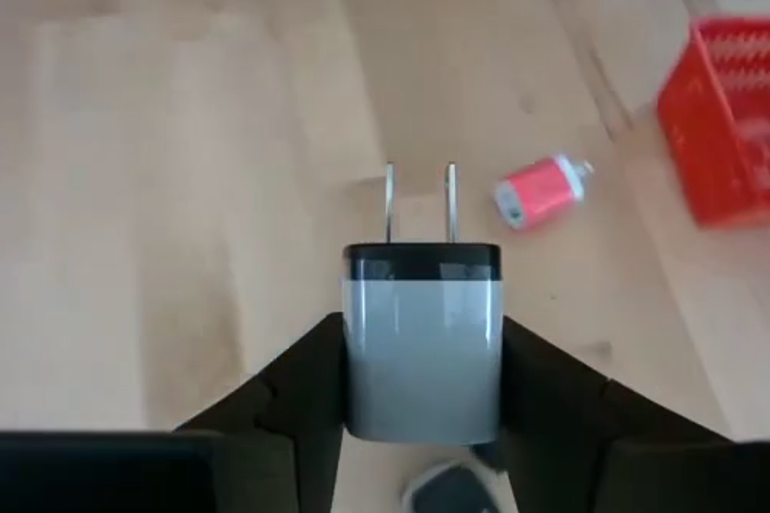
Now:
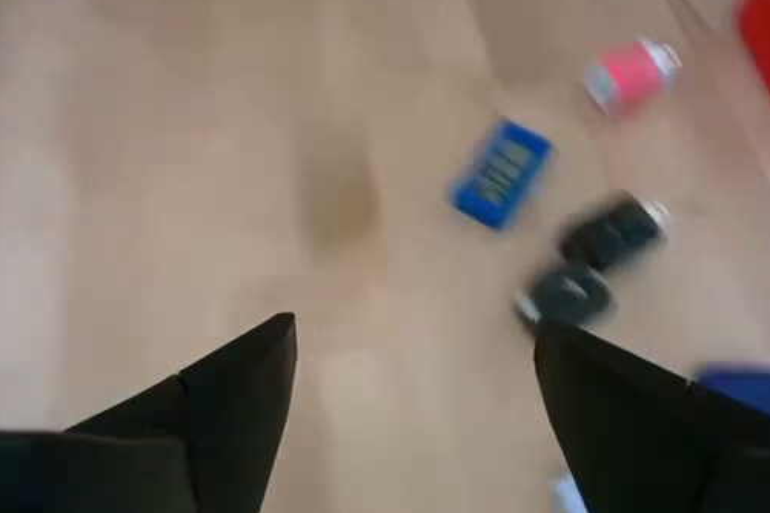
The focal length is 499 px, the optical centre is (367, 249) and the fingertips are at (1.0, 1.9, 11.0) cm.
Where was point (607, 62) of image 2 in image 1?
[518, 184]
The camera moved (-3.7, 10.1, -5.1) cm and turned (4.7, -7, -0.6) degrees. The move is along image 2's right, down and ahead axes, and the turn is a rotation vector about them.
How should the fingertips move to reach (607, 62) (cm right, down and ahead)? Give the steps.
Match in image 1: (518, 184)
Lens distortion: small
Corrected for the turn = (518, 184) rotated by (-4.7, 7, 0.6) degrees = (587, 225)
Disparity in y = 225 − 62 = 163 px
Pixels from centre = 225 − 249 = -24 px
Depth = (focal length × move down − pixels from centre × move ahead) ÷ disparity = (499 × 10.1 − (-24) × (-5.1)) ÷ 163 = (5039.9 − 122.4) ÷ 163 = 4917.5 ÷ 163 = 30.2 cm
Right of the camera ≈ 14.7 cm
Down from the camera ≈ -11.4 cm
Offset = (right, down, depth) − fingertips = (14.7, -11.4, 30.2) − (1.0, 1.9, 11.0) = (13.7, -13.3, 19.2) cm
Between the fingers? no
